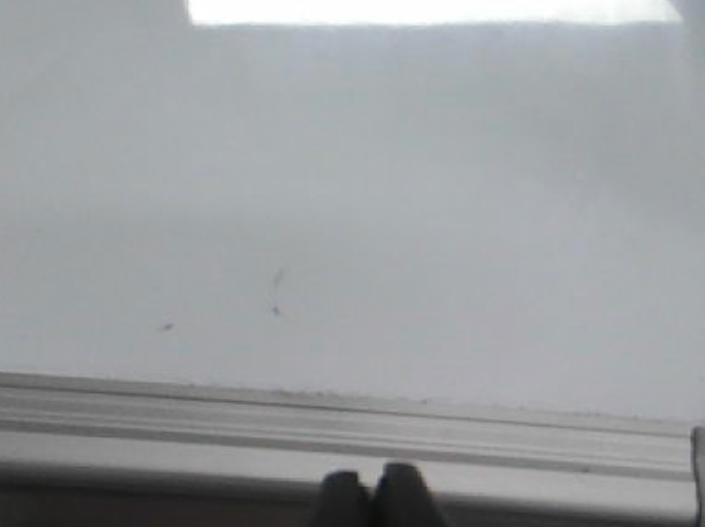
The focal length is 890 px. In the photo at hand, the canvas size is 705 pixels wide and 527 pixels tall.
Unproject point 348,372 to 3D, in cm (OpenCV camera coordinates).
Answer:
(-0.1, 2.3, 18.4)

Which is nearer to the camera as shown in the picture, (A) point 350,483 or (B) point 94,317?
(A) point 350,483

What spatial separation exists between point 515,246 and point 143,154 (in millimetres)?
82

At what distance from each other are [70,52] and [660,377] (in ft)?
0.472

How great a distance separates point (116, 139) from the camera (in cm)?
19.5

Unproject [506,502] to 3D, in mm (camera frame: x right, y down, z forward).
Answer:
(31, 48, 177)

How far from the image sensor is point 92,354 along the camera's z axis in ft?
0.609

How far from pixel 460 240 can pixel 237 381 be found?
55 mm

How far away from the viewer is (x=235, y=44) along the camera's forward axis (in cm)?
20.0

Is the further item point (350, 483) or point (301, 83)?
point (301, 83)

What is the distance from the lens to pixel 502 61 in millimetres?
198

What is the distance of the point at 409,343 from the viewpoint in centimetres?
18.6

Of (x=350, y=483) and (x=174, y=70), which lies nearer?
(x=350, y=483)

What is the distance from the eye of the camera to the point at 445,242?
0.623 ft

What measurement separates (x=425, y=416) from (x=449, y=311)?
0.022m

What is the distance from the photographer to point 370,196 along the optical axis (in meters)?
0.192

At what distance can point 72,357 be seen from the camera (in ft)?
0.609

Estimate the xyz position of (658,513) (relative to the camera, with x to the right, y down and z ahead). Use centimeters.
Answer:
(6.0, 4.9, 17.4)

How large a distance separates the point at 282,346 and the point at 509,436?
50 mm

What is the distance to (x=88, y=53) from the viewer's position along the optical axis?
0.200 meters

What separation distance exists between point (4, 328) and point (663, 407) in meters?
0.136
